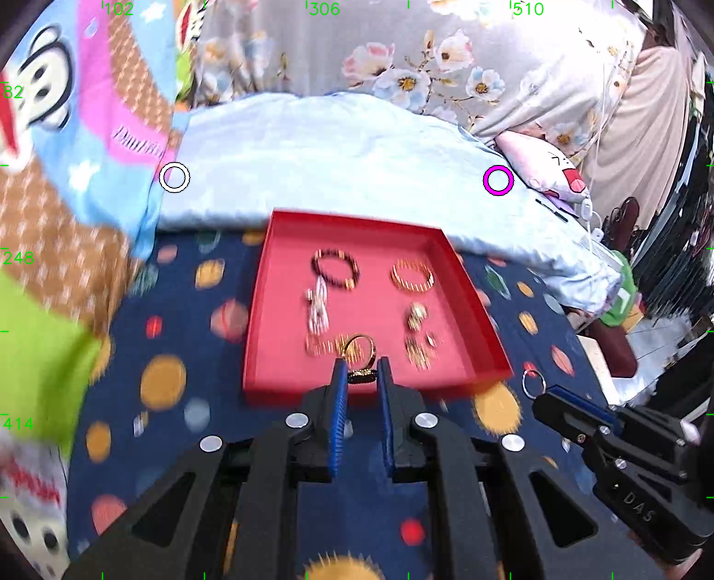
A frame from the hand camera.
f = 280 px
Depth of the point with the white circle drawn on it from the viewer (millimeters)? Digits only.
368

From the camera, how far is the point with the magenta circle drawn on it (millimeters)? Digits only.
774

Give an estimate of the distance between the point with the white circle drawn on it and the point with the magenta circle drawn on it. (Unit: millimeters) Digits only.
869

